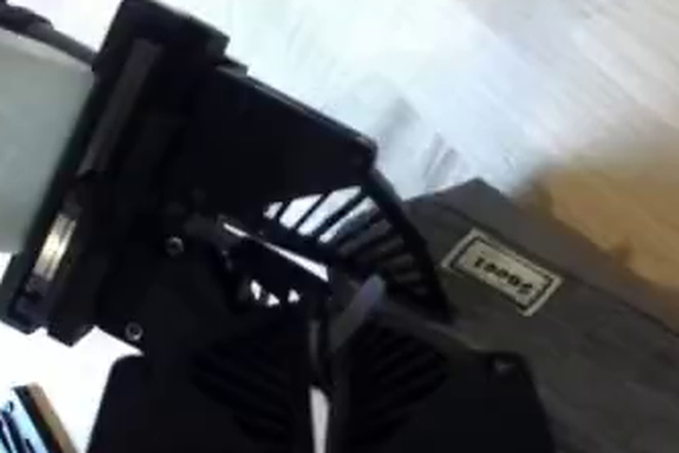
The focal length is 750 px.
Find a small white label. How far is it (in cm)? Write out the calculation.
Location: (496, 274)
Endpoints: (453, 245), (547, 298)
Size in the image = sqrt((547 - 453)**2 + (298 - 245)**2) = 108 px
Actual size ~ 3.5 cm
Distance = focal length * actual size / size in the image = 750 * 3.5 / 108 = 24.3 cm
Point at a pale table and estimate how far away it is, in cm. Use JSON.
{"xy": [671, 49], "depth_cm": 26.7}
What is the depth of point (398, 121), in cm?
33.7
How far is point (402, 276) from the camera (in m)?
0.227
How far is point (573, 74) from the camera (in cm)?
28.9
